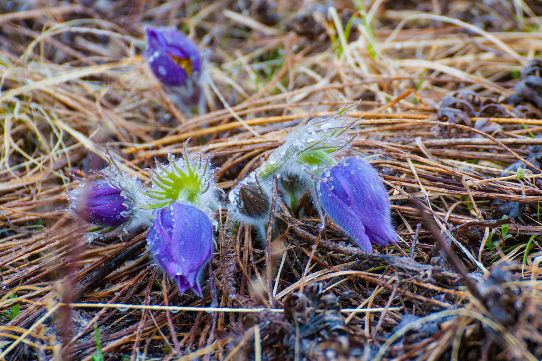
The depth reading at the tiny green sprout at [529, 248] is twenty-two centimetres.
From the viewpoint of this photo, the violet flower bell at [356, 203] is twenty centimetres away.
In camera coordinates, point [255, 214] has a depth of twenty-two centimetres.
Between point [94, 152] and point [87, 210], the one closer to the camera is point [87, 210].
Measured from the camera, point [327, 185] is twenty-one centimetres away.
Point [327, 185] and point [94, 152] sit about fifteen centimetres from each other.
